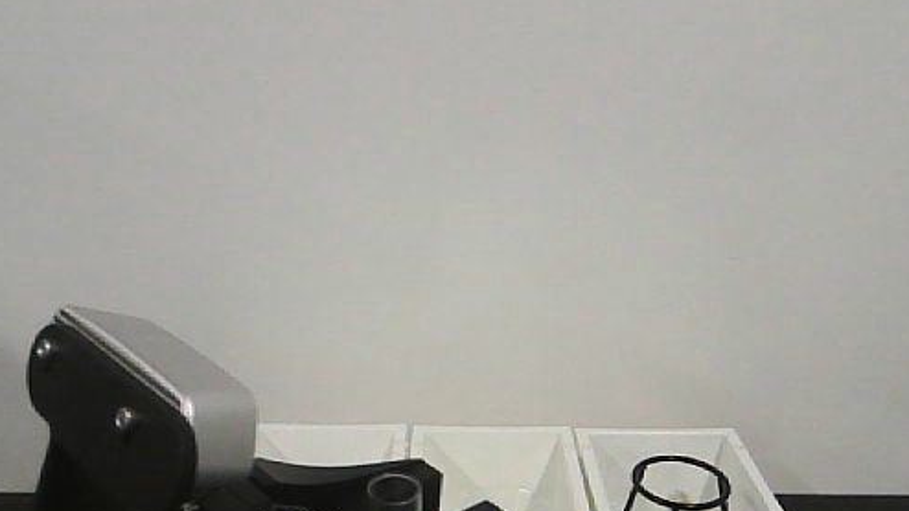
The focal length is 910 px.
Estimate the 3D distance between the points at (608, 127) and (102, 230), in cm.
48.6
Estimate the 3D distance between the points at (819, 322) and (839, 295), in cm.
3.3
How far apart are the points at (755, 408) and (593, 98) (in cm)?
36.0
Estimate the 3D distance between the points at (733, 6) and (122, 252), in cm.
60.2
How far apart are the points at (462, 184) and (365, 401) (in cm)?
24.6
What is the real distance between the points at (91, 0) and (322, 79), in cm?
20.7
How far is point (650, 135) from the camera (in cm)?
82.2
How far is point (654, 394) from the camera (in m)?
0.924
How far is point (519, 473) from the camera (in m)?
0.883
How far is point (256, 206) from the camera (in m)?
0.850
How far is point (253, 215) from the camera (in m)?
0.853
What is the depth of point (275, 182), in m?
0.838
